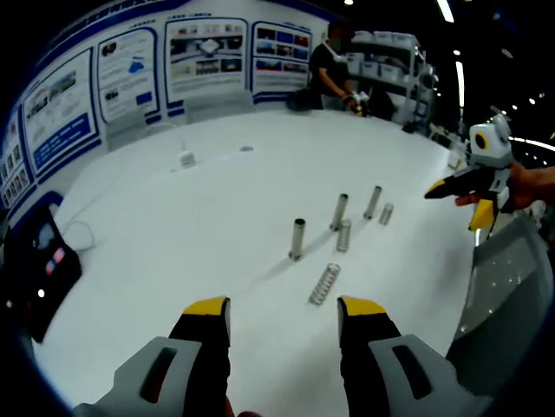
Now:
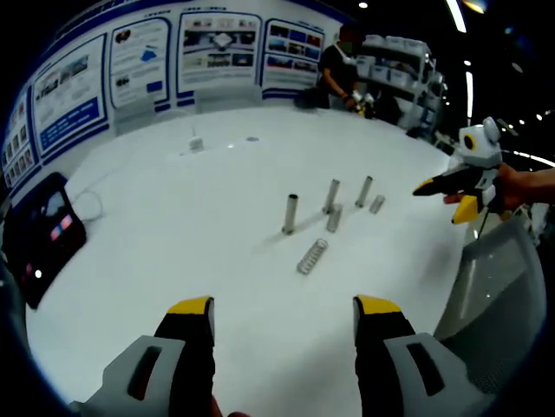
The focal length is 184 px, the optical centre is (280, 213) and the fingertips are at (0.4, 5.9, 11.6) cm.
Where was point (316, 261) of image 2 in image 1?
[329, 288]
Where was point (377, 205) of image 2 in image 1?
[387, 215]
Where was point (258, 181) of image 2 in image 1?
[257, 198]
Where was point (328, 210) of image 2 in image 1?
[336, 227]
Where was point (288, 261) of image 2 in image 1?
[298, 291]
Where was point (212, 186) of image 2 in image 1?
[207, 207]
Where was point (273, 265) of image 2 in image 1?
[283, 297]
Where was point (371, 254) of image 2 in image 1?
[385, 272]
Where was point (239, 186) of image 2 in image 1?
[237, 205]
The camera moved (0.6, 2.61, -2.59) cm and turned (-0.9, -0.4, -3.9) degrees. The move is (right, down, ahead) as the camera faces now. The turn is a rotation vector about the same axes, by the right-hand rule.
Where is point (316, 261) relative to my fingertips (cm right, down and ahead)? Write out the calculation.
Match in image 1: (329, 288)
Lens distortion: too large to triangulate
Estimated depth: about 21.4 cm
Right of the camera: about 4.3 cm
Down from the camera: about 5.8 cm
Offset = (right, down, depth) - fingertips = (4.3, 5.8, 21.4) - (0.4, 5.9, 11.6) = (3.9, -0.1, 9.8) cm
If I closed now, would that point be between the fingertips? no
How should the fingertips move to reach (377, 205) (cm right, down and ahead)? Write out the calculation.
Match in image 1: (387, 215)
Lens distortion: too large to triangulate
Estimated depth: about 30.0 cm
Right of the camera: about 17.4 cm
Down from the camera: about -1.4 cm
Offset = (right, down, depth) - fingertips = (17.4, -1.4, 30.0) - (0.4, 5.9, 11.6) = (17.0, -7.3, 18.4) cm
If I closed now, would that point be between the fingertips? no
